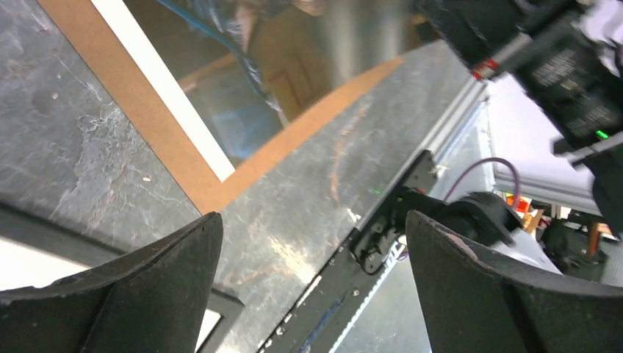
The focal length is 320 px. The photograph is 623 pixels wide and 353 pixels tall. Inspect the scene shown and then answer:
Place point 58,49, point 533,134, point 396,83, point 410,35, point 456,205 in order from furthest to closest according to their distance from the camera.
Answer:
point 533,134, point 396,83, point 456,205, point 410,35, point 58,49

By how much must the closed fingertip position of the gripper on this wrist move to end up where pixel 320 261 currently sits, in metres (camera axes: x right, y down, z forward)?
(0.007, 0.083, 0.238)

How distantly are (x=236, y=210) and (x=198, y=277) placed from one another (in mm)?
177

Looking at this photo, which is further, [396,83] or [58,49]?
[396,83]

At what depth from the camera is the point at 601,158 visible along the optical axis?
0.260m

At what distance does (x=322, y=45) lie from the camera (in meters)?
0.311

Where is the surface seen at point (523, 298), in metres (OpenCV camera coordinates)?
(0.042, 0.024, 0.063)

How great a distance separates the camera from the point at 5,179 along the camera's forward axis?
0.183 m

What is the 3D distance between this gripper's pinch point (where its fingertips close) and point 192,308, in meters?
0.063

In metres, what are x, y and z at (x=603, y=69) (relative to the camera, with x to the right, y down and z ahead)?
(0.234, -0.088, 0.257)

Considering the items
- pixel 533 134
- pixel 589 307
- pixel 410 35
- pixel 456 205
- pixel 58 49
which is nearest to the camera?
pixel 589 307

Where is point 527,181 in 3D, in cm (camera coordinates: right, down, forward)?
(45.4, 0.8, 67.7)

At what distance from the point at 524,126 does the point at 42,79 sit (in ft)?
2.243

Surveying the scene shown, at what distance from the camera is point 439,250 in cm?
10.5

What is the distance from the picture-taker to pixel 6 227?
0.183m

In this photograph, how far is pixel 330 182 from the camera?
367 mm

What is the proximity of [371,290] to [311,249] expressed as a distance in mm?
161

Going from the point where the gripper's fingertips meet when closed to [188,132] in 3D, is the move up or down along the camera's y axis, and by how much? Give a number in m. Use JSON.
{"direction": "up", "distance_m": 0.054}

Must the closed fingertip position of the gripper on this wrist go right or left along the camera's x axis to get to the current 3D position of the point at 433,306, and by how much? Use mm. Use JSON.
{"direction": "right", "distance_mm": 43}

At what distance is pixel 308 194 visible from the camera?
1.138ft

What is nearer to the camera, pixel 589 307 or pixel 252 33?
pixel 589 307

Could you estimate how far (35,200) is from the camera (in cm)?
19.4

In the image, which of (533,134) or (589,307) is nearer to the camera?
(589,307)

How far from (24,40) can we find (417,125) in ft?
1.379

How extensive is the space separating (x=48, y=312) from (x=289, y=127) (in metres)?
0.266

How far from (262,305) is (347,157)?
19.0 centimetres

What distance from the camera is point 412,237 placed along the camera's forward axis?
0.135 metres
